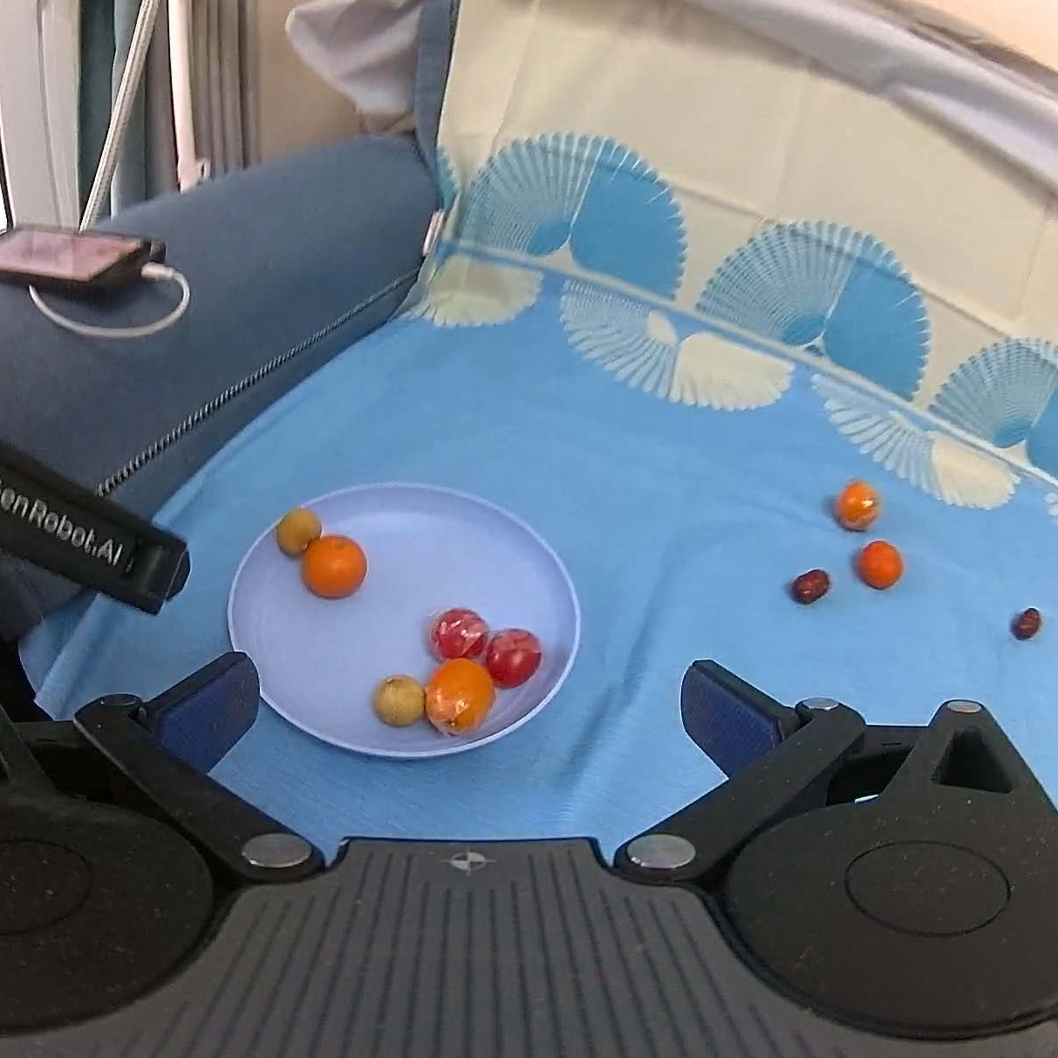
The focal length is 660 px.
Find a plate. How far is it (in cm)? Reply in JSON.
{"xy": [476, 525], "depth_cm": 42.4}
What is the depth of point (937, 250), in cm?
53.0
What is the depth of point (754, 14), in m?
0.476
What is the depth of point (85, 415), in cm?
34.6
